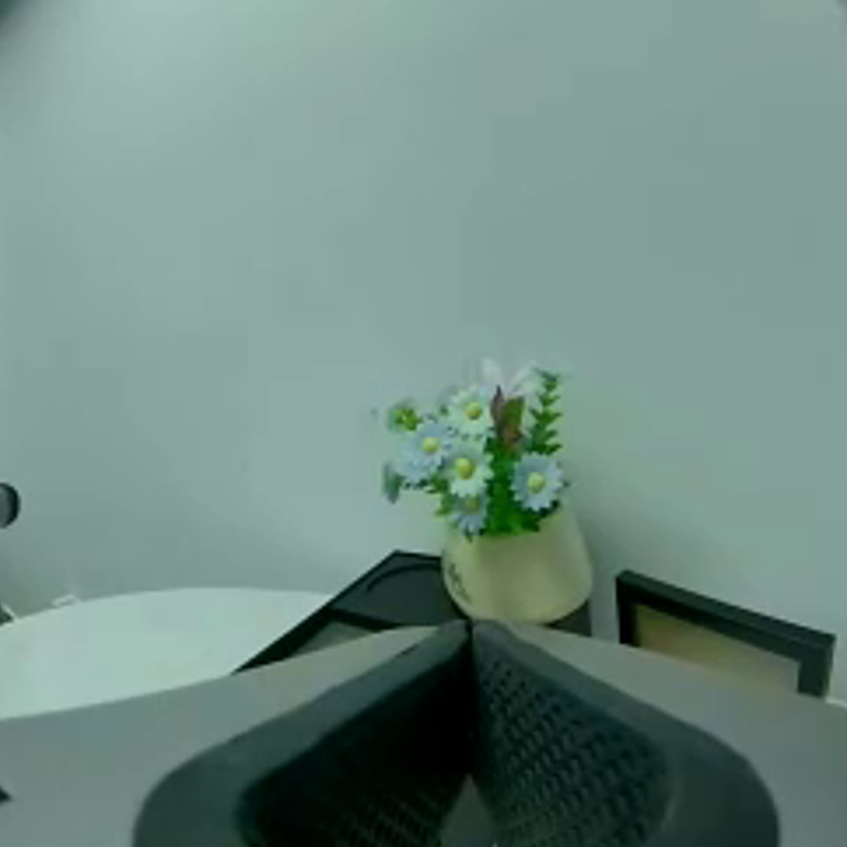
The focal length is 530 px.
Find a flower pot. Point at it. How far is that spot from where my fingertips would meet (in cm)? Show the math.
Where the fingertips would meet: pixel (446, 620), depth ~ 10.7 cm
Flower pot: pixel (530, 579), depth ~ 35.8 cm
Forward = object depth - fingertip depth = 35.8 - 10.7 = 25.1 cm
Right of the fingertips ~ 4.3 cm
Down from the fingertips ~ 9.4 cm
Straight-line distance = sqrt(forward**2 + right**2 + down**2) = sqrt(25.1**2 + 4.3**2 + 9.4**2) = 27.1 cm
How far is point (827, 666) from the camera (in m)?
0.24
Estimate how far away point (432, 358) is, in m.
0.52
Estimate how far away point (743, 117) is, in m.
0.35
